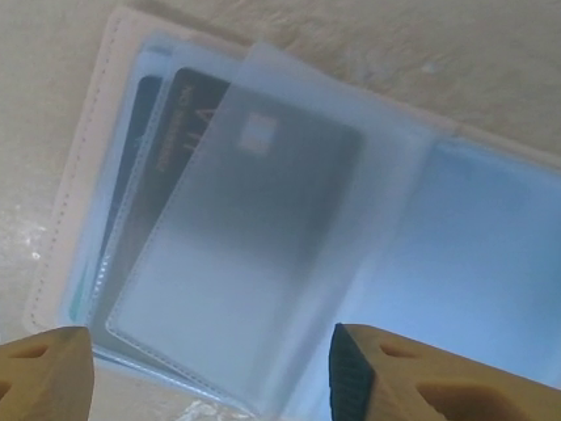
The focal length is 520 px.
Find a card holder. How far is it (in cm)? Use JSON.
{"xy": [528, 245], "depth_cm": 14.3}
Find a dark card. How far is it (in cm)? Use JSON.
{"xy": [186, 134], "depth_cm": 15.1}
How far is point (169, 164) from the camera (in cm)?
15.2
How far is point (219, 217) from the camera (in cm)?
15.4
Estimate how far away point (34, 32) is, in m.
0.16
